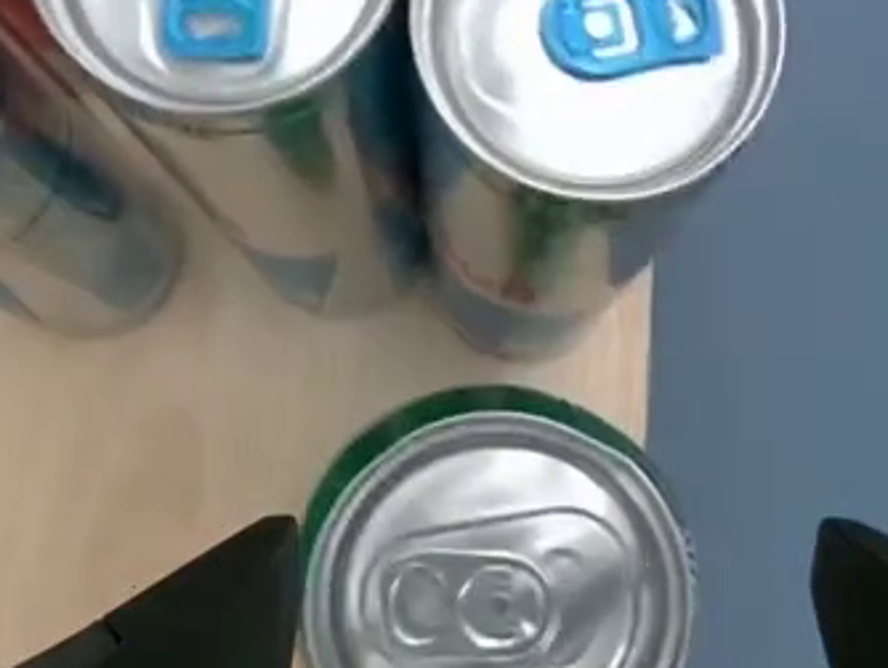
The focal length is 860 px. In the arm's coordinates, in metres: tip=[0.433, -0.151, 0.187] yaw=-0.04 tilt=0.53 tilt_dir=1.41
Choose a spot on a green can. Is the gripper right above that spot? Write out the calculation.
Green can: at (495, 618)
Where the gripper would land: (553, 557)
Error right in the picture ≈ -0.009 m
Error up in the picture ≈ -0.009 m
Picture right, in the arm's axes = (cos(yaw), sin(yaw)) = (cos(-0.04), sin(-0.04)) = (0.999, -0.040)
Picture up, in the arm's axes = (-sin(yaw), cos(yaw)) = (0.040, 0.999)
Move = error right × picture right + error up × picture up = -0.009 × (0.999, -0.040) + (-0.009) × (0.040, 0.999) = (-0.009, -0.009) m
Goal = tip + move = (0.433, -0.151) + (-0.009, -0.009) = (0.424, -0.160) m
Length of the move = √((-0.009)² + (-0.009)²) = 0.013 m
Lined up (within 0.02 m)? 0.013 < 0.02, so yes
